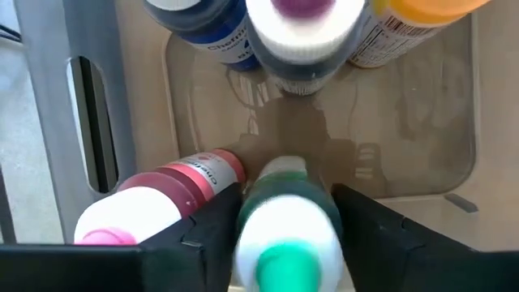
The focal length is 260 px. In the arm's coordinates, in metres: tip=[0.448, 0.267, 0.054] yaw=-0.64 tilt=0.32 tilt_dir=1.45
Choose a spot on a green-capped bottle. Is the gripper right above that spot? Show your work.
Green-capped bottle: pixel (283, 235)
Spot straight below the gripper: (286, 194)
Offset right in the image ≈ 0.002 m
Offset up in the image ≈ 0.002 m
Image right, in the arm's axes = (cos(yaw), sin(yaw)) = (cos(-0.64), sin(-0.64)) = (0.802, -0.597)
Image up, in the arm's axes = (-sin(yaw), cos(yaw)) = (0.597, 0.802)
Move = offset right * image right + offset up * image up = 0.002 * (0.802, -0.597) + 0.002 * (0.597, 0.802) = (0.003, 0.000) m
Goal = tip + move = (0.448, 0.267) + (0.003, 0.000) = (0.451, 0.267) m
Length of the move = sqrt(0.003^2 + 0.000^2) = 0.003 m
Lined up (within 0.02 m)? 0.003 < 0.02, so yes
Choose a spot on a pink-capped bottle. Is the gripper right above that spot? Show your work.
Pink-capped bottle: pixel (162, 202)
Spot straight below the gripper: (286, 194)
Offset right in the image ≈ -0.040 m
Offset up in the image ≈ 0.002 m
Image right, in the arm's axes = (cos(yaw), sin(yaw)) = (cos(-0.64), sin(-0.64)) = (0.802, -0.597)
Image up, in the arm's axes = (-sin(yaw), cos(yaw)) = (0.597, 0.802)
Move = offset right * image right + offset up * image up = -0.040 * (0.802, -0.597) + 0.002 * (0.597, 0.802) = (-0.031, 0.025) m
Goal = tip + move = (0.448, 0.267) + (-0.031, 0.025) = (0.417, 0.292) m
Length of the move = sqrt((-0.031)^2 + 0.025^2) = 0.040 m
Lined up (within 0.02 m)? 0.040 >= 0.02, so no
